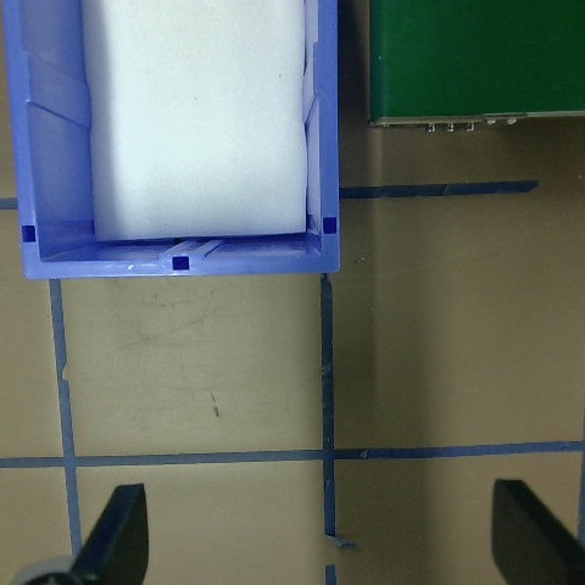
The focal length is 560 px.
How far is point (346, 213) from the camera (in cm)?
47.2
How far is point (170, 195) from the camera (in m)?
0.42
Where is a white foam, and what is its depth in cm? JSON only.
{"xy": [196, 79], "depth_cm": 41.0}
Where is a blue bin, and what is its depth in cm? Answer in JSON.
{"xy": [61, 49], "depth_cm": 38.0}
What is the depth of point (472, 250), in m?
0.47
